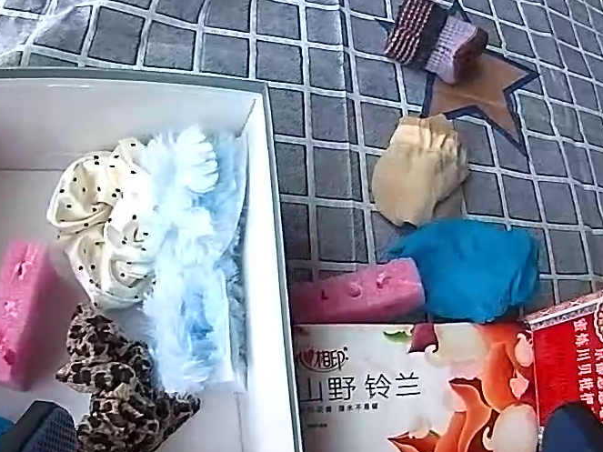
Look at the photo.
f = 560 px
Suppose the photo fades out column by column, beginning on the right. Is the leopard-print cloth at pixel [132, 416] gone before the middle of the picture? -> no
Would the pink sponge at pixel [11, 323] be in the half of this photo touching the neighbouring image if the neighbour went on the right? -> no
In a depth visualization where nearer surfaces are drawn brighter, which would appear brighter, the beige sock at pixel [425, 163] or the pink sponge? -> the pink sponge
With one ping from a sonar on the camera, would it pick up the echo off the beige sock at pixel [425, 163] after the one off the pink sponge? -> yes
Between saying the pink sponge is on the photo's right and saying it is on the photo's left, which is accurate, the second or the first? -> the second
